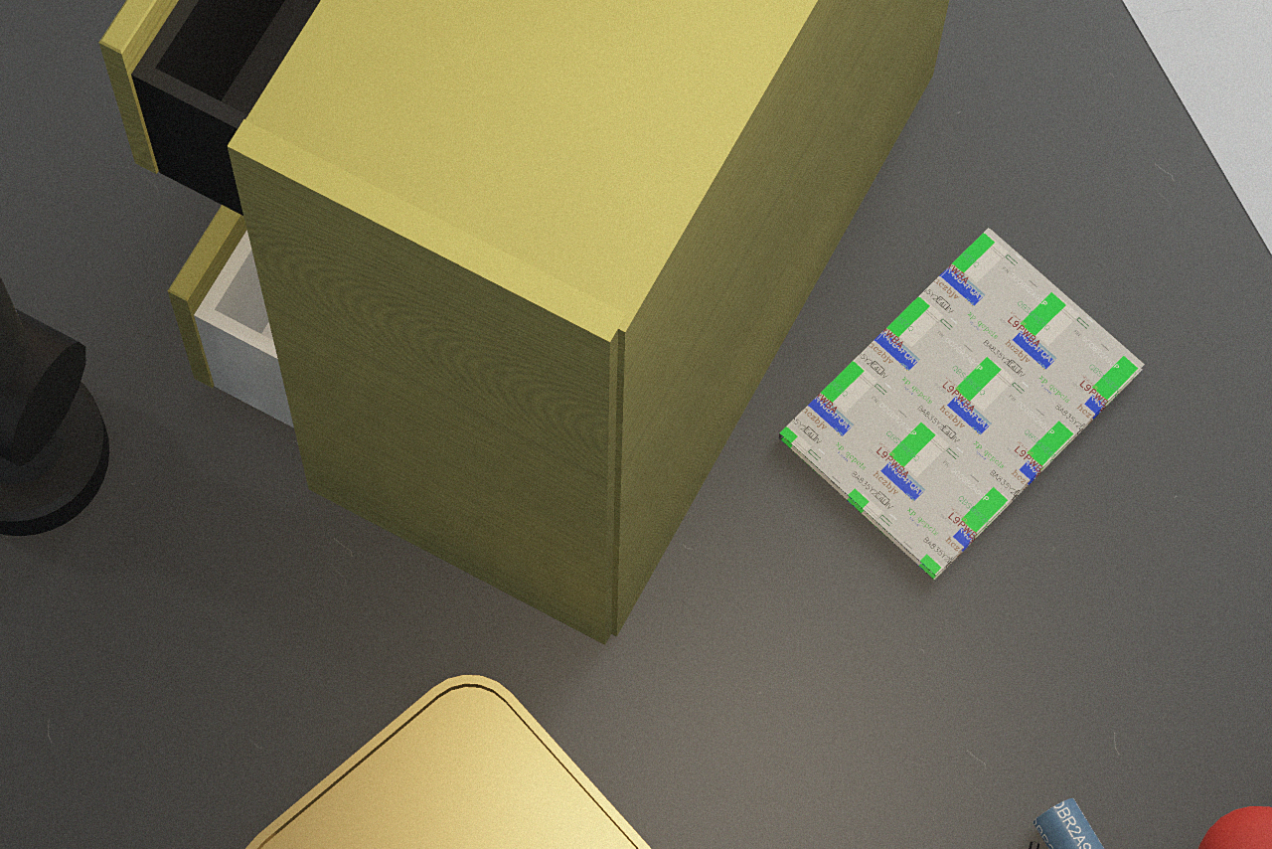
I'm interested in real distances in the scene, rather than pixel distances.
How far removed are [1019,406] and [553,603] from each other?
0.960 feet

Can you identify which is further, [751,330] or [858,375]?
[858,375]

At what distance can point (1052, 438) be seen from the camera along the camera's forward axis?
2028 mm

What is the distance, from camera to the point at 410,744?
77.63 inches

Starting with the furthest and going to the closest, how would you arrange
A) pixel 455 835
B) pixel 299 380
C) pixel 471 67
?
1. pixel 455 835
2. pixel 299 380
3. pixel 471 67

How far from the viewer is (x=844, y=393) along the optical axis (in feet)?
6.68

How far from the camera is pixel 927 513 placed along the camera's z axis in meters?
2.01

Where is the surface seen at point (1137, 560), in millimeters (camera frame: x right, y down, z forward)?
(283, 77, 2015)

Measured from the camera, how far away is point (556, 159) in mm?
1566

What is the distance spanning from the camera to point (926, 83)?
210.1cm

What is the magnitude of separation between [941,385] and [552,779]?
319 millimetres

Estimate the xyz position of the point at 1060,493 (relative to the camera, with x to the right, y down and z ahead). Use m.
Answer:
(0.241, 0.039, 2.028)

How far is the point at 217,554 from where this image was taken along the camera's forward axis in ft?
6.59

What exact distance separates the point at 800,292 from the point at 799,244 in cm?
10.4

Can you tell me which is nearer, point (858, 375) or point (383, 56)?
point (383, 56)

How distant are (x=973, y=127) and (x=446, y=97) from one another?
0.60 metres

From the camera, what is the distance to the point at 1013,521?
2.02m
